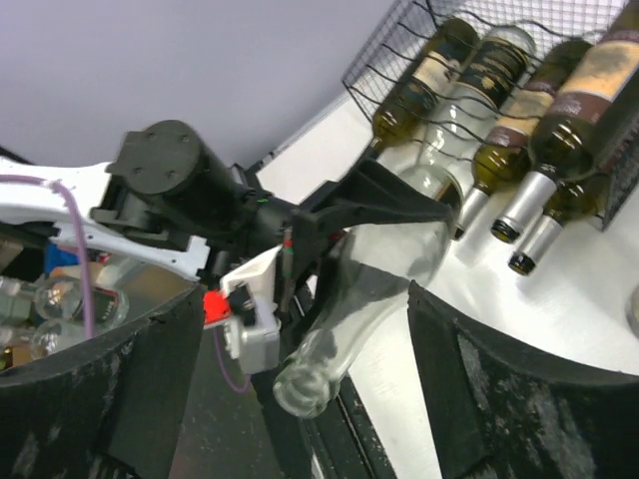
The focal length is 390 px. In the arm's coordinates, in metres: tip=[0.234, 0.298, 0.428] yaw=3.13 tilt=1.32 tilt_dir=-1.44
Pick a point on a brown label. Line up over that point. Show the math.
Brown label: at (609, 64)
Going straight down, the gripper lands at: (478, 376)
Gap right in the picture: about 0.184 m
Gap up in the picture: about 0.250 m
Picture right, in the arm's axes = (cos(yaw), sin(yaw)) = (cos(3.13), sin(3.13)) = (-1.000, 0.012)
Picture up, in the arm's axes = (-sin(yaw), cos(yaw)) = (-0.012, -1.000)
Move = gap right * picture right + gap up * picture up = 0.184 * (-1.000, 0.012) + 0.250 * (-0.012, -1.000) = (-0.187, -0.248) m
Goal = tip + move = (0.234, 0.298) + (-0.187, -0.248) = (0.047, 0.050) m
Distance to move = sqrt((-0.187)^2 + (-0.248)^2) = 0.311 m
Already lined up (within 0.02 m)? 0.311 >= 0.02, so no
